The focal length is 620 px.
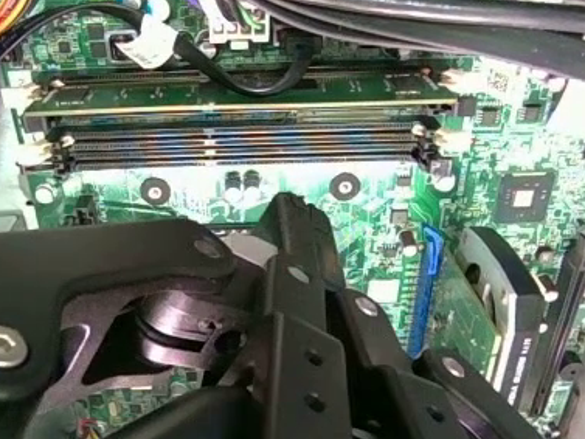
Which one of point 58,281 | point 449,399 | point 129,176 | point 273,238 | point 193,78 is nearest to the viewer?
point 58,281

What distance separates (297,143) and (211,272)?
0.128 m

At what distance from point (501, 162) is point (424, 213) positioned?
0.115 ft

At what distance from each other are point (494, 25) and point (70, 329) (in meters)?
0.120

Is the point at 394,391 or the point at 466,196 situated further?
the point at 466,196

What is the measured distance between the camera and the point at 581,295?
0.268 metres

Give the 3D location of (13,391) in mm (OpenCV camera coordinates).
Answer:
(-31, 19, 64)

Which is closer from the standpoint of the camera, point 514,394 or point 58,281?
point 58,281

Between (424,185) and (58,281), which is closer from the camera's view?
(58,281)

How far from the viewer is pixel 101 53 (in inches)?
8.45

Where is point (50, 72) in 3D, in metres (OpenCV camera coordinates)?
(-0.086, -0.052, 0.216)

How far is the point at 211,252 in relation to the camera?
0.115 metres

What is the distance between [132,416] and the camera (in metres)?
0.300

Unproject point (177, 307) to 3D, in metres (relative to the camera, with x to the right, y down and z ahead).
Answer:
(-0.021, 0.016, 0.110)

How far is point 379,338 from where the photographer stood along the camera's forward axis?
4.76 inches

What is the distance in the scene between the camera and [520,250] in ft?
0.875

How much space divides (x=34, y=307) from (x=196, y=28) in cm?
15.2

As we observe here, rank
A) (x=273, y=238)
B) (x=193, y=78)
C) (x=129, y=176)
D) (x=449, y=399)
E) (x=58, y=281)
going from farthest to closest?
(x=129, y=176), (x=193, y=78), (x=273, y=238), (x=449, y=399), (x=58, y=281)

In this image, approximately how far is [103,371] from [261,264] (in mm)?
40

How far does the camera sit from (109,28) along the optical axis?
211 mm

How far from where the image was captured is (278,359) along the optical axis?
0.291ft

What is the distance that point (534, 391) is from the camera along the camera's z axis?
0.295m

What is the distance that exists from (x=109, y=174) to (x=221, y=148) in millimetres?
47
